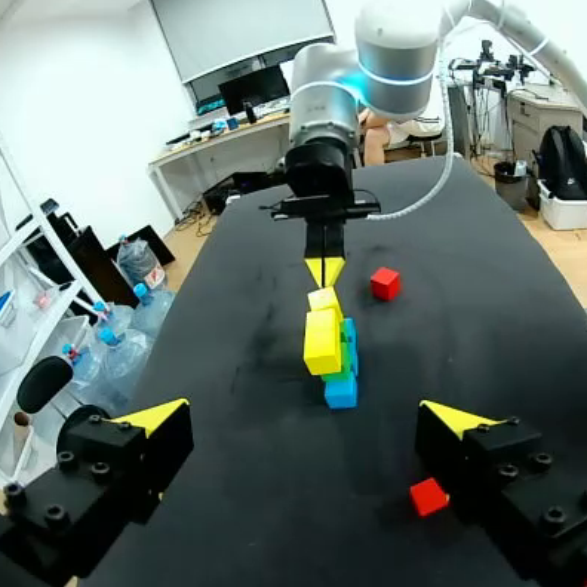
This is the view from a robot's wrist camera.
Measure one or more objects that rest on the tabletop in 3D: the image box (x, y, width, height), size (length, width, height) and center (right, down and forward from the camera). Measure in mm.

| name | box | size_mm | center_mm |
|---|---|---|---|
| red cube | [371, 267, 29, 34] | [36, 31, 30] | [130, -9, 430] |

